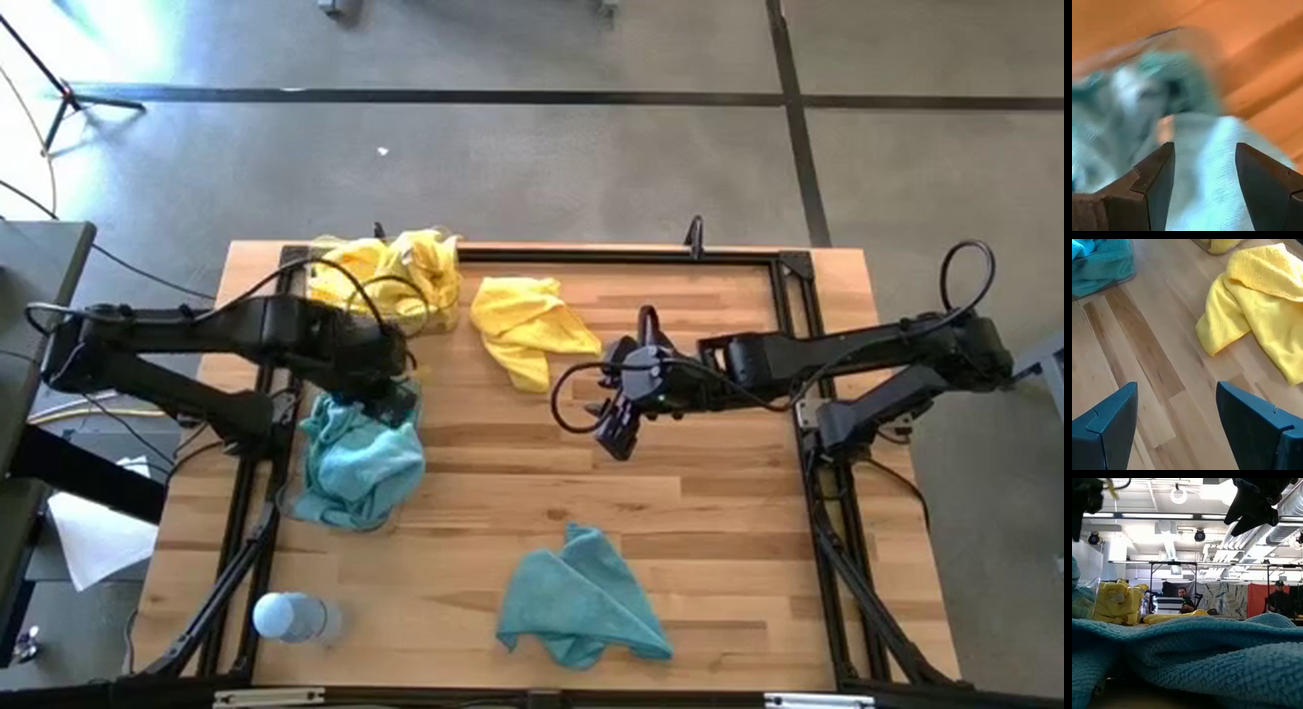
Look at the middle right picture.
> What is the depth value of the point at (x=1205, y=366) in cm?
31.8 cm
> Now find how far the point at (x=1295, y=399) is from the point at (x=1078, y=262). (in cm)
37.7 cm
> Estimate the camera's range to the point at (x=1262, y=252). (in cm)
37.3 cm
> Depth reading at the point at (x=1078, y=262) in cm?
30.5 cm
